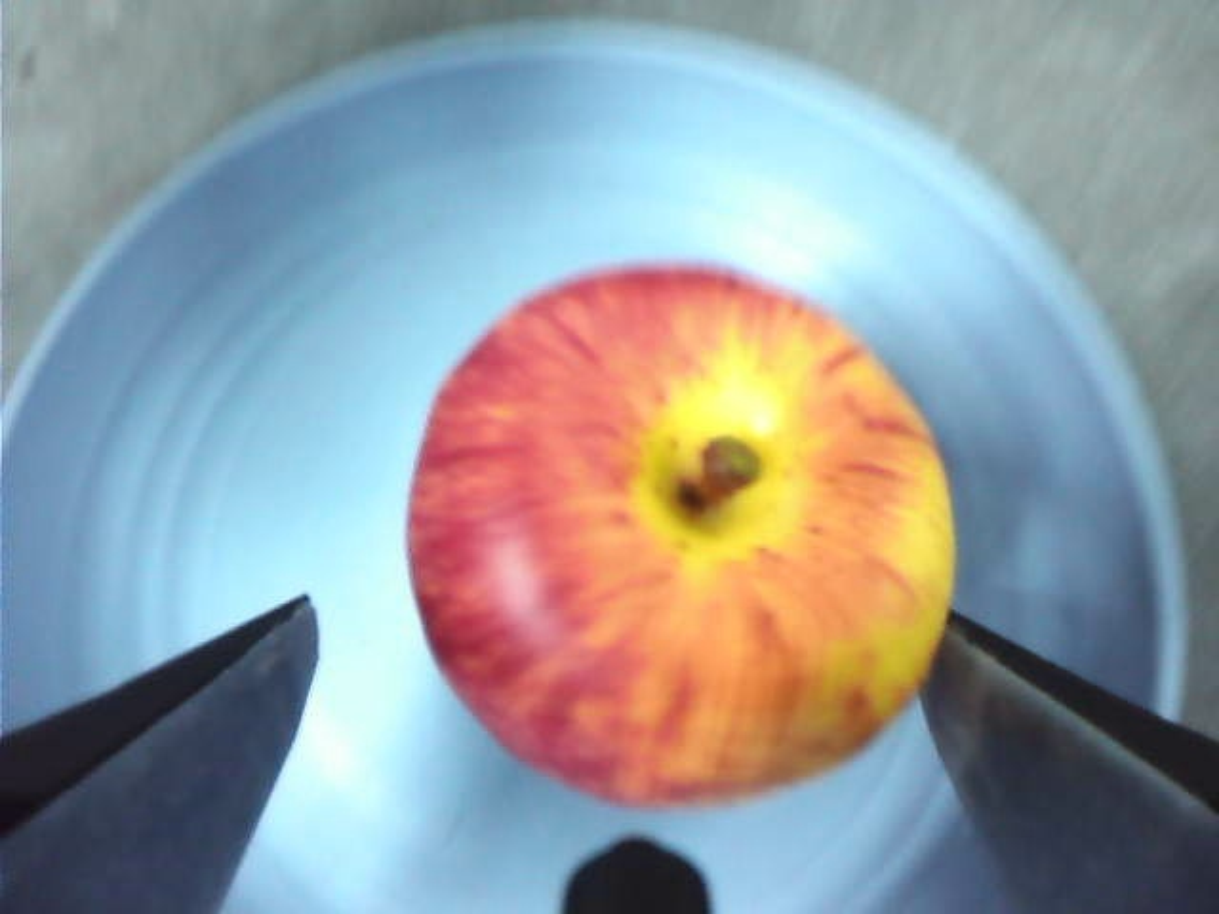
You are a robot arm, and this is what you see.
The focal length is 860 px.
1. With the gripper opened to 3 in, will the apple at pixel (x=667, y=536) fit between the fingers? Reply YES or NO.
YES
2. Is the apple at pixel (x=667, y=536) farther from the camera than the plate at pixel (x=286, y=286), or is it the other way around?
the plate
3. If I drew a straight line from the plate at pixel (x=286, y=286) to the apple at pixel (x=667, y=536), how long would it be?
roughly 123 mm
